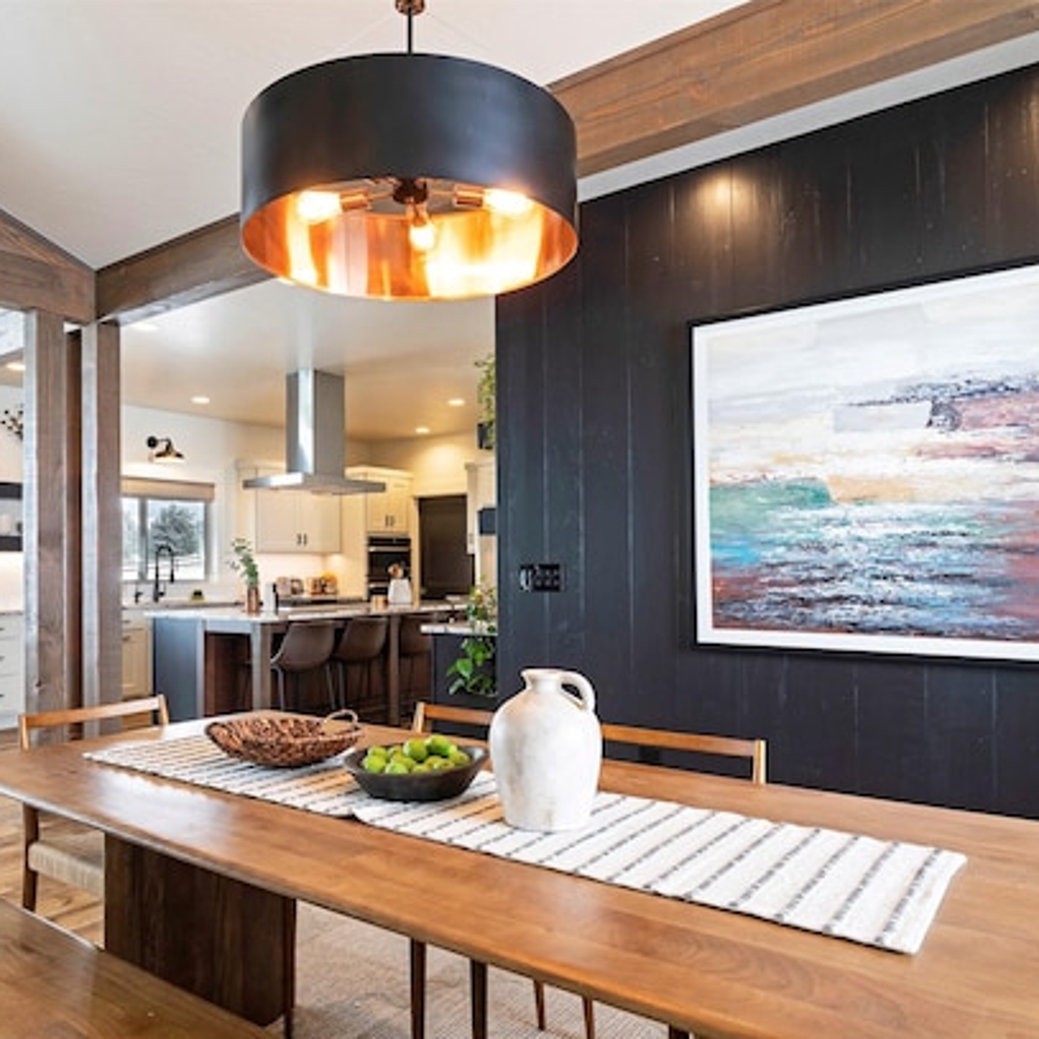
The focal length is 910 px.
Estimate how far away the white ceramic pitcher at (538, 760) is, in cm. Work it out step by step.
Opposite edges: (545, 668), (545, 832)
Actual span ≈ 27.8 cm
Span in the image = 832 − 668 = 164 px
Depth = focal length × actual span / span in the image = 910 × 27.8 / 164 = 154.3 cm
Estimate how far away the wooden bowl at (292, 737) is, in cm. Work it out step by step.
Opposite edges: (204, 735), (361, 735)
Actual span ≈ 34.8 cm
Span in the image = 361 − 204 = 157 px
Depth = focal length × actual span / span in the image = 910 × 34.8 / 157 = 201.7 cm
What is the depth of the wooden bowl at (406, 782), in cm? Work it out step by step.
Opposite edges: (344, 763), (484, 764)
Actual span ≈ 26.7 cm
Span in the image = √((484 − 344)² + (764 − 763)²) = 140 px
Depth = focal length × actual span / span in the image = 910 × 26.7 / 140 = 173.6 cm
